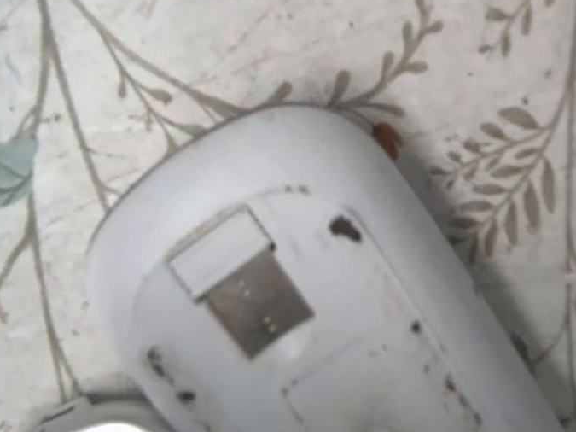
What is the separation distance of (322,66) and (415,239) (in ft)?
0.106

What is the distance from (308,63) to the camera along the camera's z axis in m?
0.099

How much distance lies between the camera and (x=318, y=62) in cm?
9.9

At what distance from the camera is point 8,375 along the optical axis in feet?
0.416

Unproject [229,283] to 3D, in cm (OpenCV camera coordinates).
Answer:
(-0.8, 0.9, 8.8)

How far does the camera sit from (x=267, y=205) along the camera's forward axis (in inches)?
3.37

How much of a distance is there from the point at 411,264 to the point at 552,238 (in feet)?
0.114

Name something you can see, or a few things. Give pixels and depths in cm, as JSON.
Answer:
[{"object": "white mouse", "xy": [330, 399], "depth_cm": 9.3}]

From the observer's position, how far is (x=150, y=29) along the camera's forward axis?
0.100 m

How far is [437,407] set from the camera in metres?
0.092

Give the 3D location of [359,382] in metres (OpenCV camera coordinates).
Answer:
(0.012, 0.025, 0.092)

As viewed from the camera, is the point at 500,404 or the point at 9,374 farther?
the point at 9,374

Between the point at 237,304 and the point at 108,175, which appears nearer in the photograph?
the point at 237,304

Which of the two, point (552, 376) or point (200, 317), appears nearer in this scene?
point (200, 317)

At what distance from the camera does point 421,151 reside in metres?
0.102

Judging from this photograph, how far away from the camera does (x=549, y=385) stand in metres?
0.115

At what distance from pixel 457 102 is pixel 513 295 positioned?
38 millimetres

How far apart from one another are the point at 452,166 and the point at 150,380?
6.1cm
